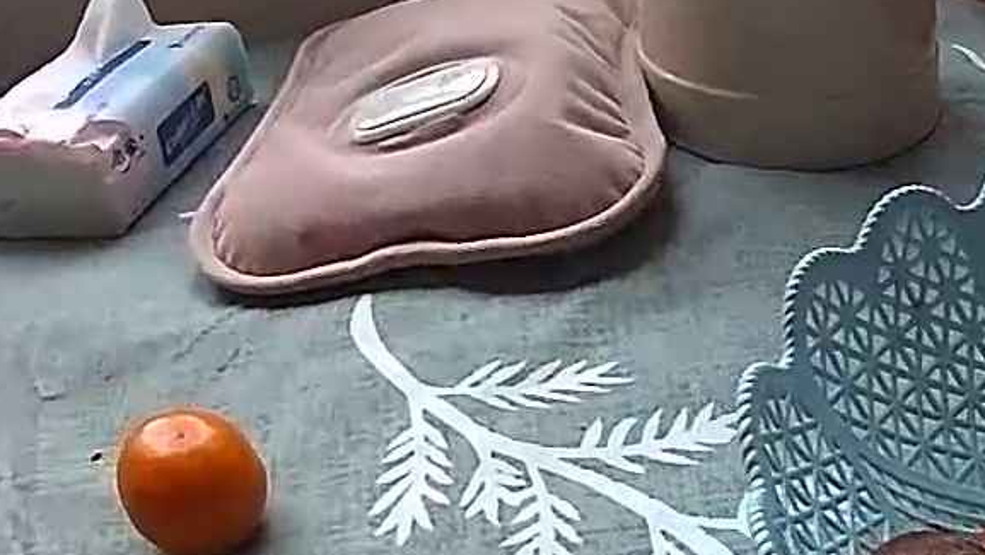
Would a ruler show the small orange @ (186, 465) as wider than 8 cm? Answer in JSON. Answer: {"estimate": false}
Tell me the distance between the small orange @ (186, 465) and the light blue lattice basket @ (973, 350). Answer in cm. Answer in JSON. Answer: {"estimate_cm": 20}
